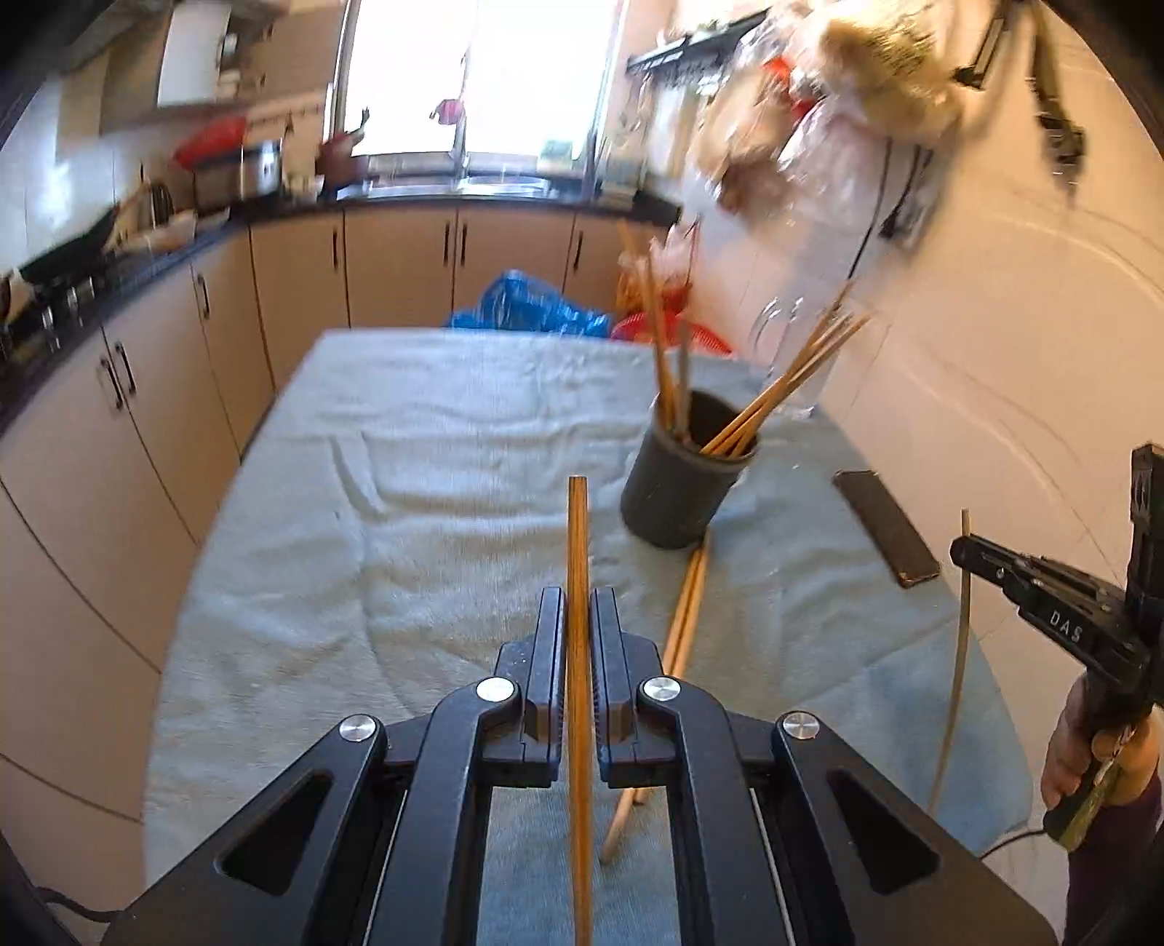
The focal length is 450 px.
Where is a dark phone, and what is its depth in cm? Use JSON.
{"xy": [887, 523], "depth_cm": 40.5}
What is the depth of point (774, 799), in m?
0.059
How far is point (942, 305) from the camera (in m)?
0.445
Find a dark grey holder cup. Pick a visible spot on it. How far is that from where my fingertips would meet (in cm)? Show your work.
Where the fingertips would meet: pixel (577, 601), depth ≈ 13.1 cm
Dark grey holder cup: pixel (676, 487), depth ≈ 30.2 cm
Ahead = object depth - fingertip depth = 30.2 - 13.1 = 17.1 cm
Right of the fingertips ≈ 6.8 cm
Down from the fingertips ≈ -3.3 cm
Distance = sqrt(ahead^2 + right^2 + down^2) = sqrt(17.1^2 + 6.8^2 + (-3.3)^2) = 18.7 cm
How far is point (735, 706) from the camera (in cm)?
25.2
